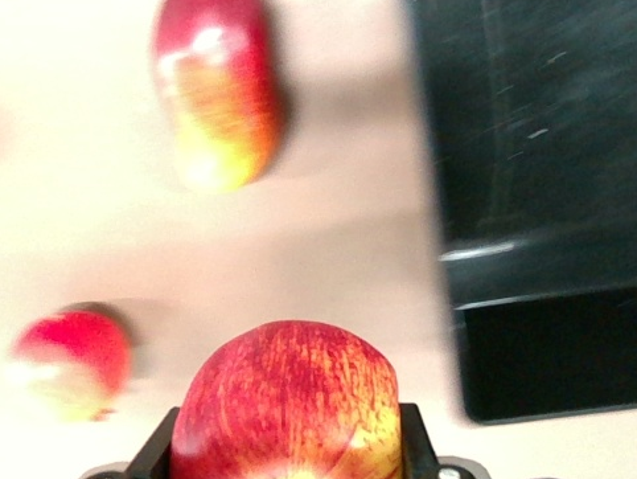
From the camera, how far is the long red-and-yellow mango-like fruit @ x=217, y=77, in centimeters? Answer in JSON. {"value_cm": 25.0}
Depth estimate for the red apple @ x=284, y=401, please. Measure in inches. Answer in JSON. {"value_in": 5.0}
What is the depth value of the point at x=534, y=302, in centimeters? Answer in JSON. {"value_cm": 35.1}
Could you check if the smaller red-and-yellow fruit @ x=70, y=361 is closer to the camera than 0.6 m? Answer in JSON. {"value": true}
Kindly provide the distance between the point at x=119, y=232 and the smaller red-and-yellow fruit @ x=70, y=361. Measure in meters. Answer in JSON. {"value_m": 0.091}
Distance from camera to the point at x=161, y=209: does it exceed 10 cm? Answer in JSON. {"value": true}
